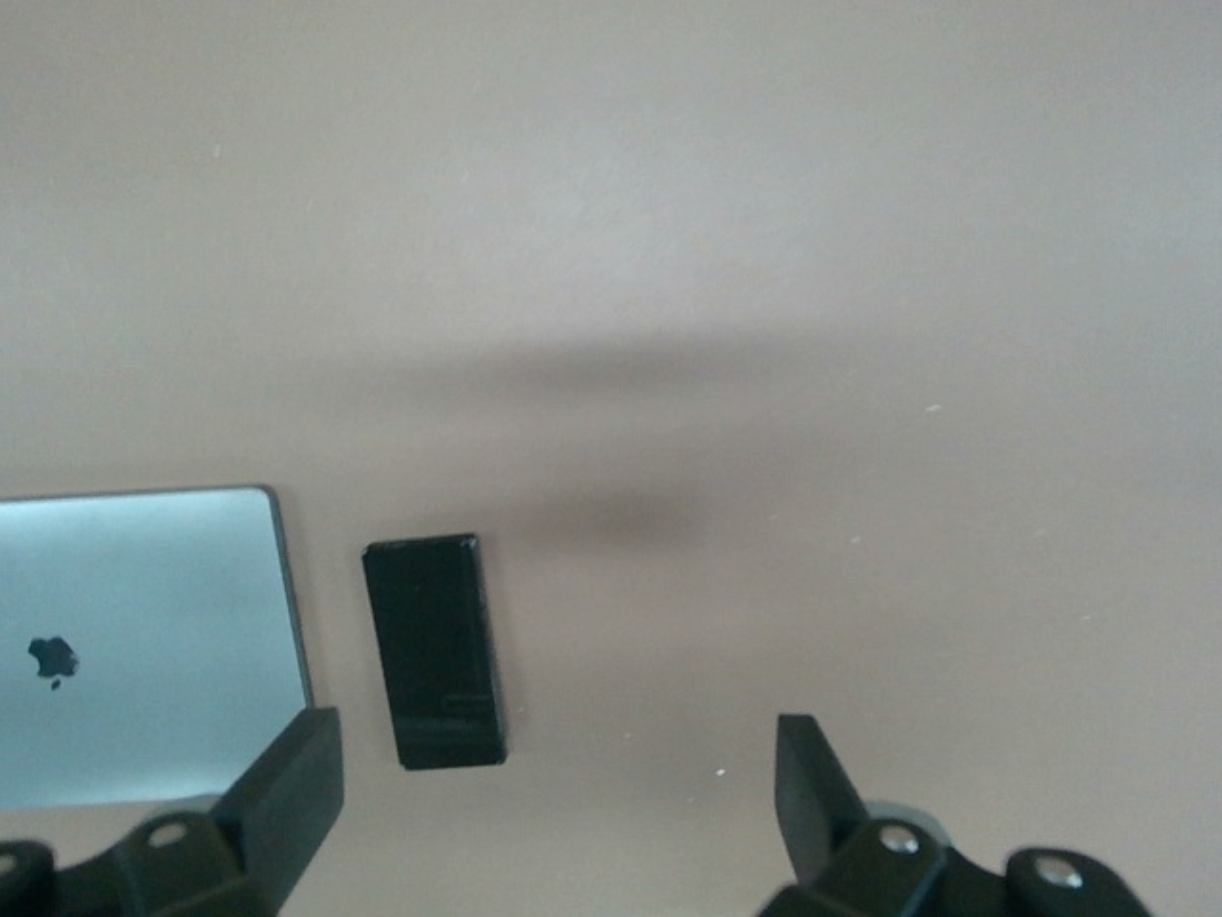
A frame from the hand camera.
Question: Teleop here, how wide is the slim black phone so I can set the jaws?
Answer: About 7.1 centimetres.

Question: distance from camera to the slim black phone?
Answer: About 46.1 centimetres.

